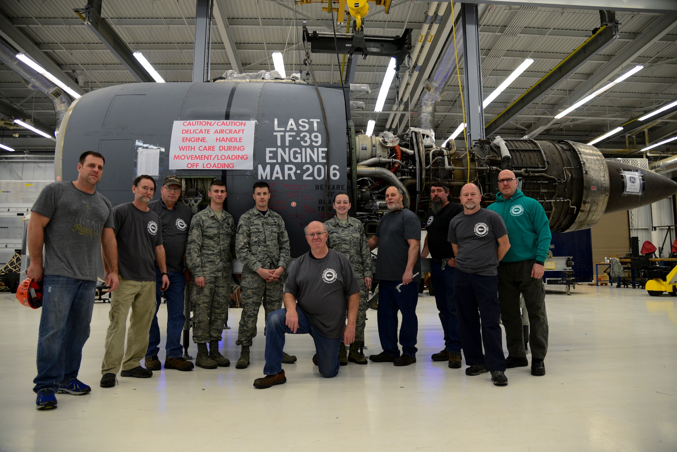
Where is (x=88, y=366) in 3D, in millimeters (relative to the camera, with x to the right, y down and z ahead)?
(-2701, 1522, 4445)

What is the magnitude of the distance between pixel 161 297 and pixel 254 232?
1405 millimetres

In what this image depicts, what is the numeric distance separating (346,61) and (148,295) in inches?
421

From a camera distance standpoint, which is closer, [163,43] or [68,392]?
[68,392]

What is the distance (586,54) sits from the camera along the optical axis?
1238 cm

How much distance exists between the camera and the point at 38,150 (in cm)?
2270

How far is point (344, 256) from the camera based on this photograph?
412 centimetres

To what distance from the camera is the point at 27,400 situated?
3352mm

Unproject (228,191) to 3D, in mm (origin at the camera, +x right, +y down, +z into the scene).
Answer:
(-1285, -399, 4797)

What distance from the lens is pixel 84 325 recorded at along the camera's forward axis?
3504 millimetres

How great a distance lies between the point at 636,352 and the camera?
509 centimetres

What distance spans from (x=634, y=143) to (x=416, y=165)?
73.3 feet

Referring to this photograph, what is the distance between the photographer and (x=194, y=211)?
16.2 ft

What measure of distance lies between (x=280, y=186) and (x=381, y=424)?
112 inches

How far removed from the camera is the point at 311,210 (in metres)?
4.85

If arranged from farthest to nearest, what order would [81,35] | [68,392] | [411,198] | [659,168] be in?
1. [659,168]
2. [81,35]
3. [411,198]
4. [68,392]

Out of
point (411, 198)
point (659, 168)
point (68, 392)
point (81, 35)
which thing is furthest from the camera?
point (659, 168)

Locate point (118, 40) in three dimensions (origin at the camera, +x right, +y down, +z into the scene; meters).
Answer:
(-6.50, -5.48, 12.15)

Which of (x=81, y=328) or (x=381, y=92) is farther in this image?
(x=381, y=92)

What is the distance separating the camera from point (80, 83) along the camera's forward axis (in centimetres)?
1541

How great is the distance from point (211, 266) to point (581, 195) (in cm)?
508

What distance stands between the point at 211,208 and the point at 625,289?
1786 cm
